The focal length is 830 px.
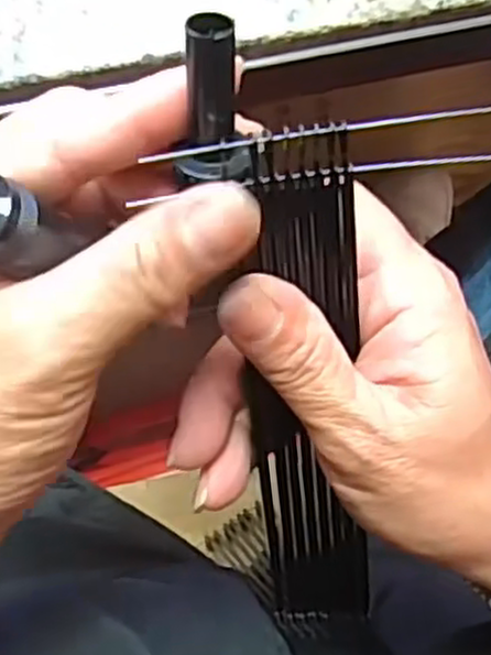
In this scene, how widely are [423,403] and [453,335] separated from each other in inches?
0.77

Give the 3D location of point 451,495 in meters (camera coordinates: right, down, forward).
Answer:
(0.053, 0.043, 0.209)

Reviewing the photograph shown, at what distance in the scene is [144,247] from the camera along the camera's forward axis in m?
0.173

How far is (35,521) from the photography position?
41.6 centimetres

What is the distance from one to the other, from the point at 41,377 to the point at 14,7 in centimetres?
17.0

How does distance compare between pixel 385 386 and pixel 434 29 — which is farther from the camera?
pixel 434 29

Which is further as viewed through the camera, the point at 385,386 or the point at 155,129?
the point at 385,386

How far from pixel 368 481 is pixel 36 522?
0.254m

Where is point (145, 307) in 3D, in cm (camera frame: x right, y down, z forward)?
(-2.1, -0.4, 17.4)

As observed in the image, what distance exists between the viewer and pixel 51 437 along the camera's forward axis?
0.176 meters

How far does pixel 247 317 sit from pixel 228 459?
2.26 inches

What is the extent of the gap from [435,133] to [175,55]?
749mm

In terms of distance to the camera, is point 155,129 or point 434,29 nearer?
point 155,129

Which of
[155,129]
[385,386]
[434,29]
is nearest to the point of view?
[155,129]

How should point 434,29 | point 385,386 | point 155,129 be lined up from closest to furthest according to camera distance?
point 155,129 < point 385,386 < point 434,29

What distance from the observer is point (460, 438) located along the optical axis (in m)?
0.206

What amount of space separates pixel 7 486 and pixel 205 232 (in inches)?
2.68

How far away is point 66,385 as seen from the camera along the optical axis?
0.566ft

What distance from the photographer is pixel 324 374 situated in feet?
0.665

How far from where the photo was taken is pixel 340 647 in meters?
0.310

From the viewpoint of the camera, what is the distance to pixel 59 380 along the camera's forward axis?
170mm

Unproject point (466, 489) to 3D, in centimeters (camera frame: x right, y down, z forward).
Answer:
(5.7, 4.2, 21.0)

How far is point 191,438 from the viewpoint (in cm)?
22.5
